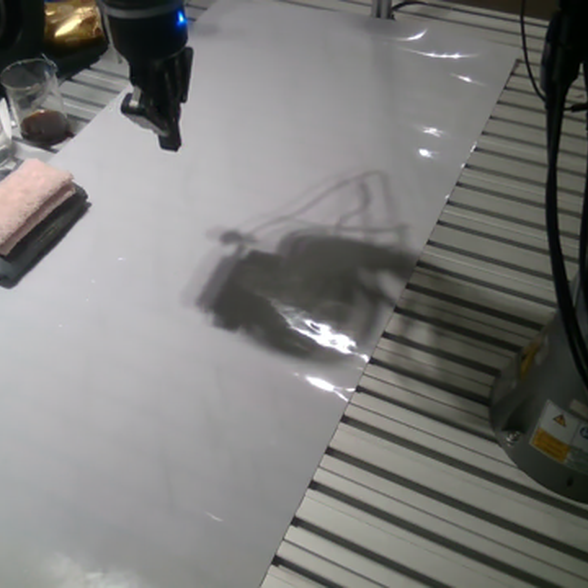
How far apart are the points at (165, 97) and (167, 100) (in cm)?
0.5
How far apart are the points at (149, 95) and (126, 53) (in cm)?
5.3
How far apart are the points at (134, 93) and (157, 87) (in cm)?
3.0
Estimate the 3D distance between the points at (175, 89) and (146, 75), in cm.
6.1
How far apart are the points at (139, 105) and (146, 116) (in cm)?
1.6
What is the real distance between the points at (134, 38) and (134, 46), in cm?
0.9
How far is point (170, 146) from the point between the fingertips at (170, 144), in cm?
1.7
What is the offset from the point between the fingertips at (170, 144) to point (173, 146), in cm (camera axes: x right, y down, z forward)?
0.6, 0.5, -1.6
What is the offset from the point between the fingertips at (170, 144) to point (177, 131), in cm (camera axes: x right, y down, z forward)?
0.9, -1.2, -1.1
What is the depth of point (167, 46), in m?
0.723
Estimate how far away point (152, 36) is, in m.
0.710
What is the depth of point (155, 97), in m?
0.771
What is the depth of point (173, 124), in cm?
83.3
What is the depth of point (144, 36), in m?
0.709
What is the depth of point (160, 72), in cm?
75.6
